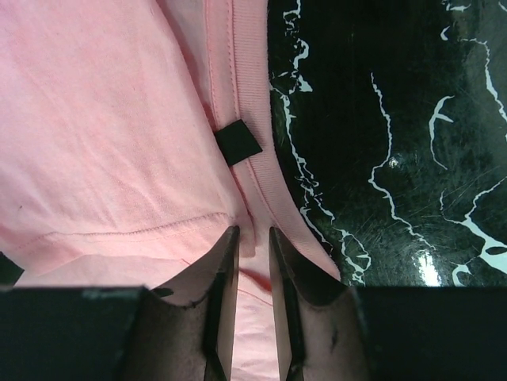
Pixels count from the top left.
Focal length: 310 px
| hand lateral shift for the pink cloth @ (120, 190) (inches; use signs: + is right) | -2.6 |
